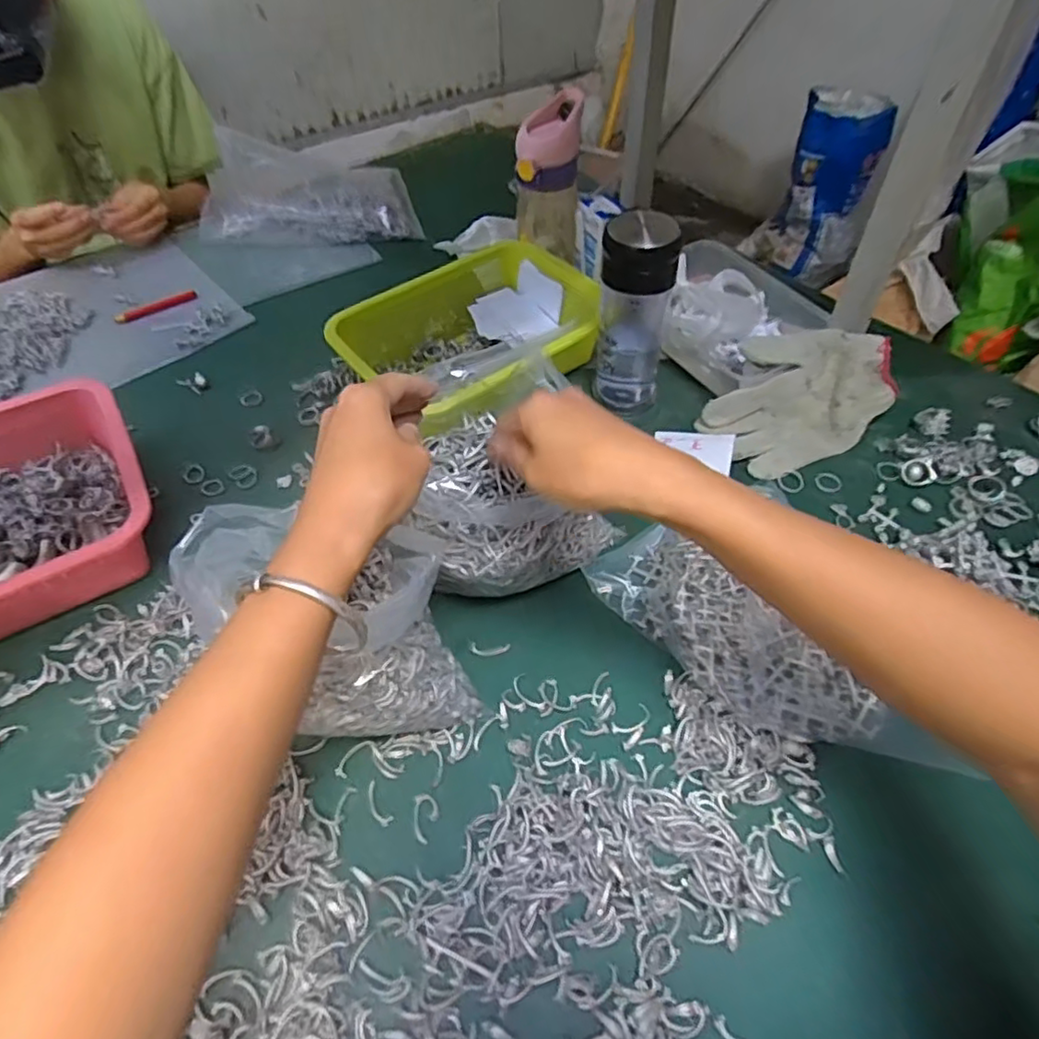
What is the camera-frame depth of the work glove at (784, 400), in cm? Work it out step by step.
Edge pixels: (705, 404), (893, 404)
Real size across the view ~ 18.0 cm
Apparent size = 893 - 705 = 188 px
Focal length ~ 640 px
Distance from the camera = focal length * real size / apparent size = 640 * 18.0 / 188 = 61.3 cm
